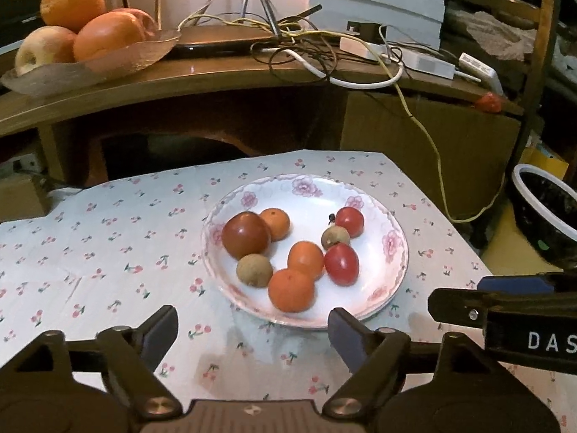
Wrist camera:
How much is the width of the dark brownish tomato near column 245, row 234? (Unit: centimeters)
4.0 cm

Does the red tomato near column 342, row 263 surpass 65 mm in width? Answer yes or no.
no

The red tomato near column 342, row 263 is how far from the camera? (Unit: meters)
0.245 m

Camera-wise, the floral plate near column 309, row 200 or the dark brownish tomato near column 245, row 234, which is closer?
the dark brownish tomato

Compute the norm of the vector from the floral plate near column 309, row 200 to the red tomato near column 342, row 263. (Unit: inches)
3.9 in

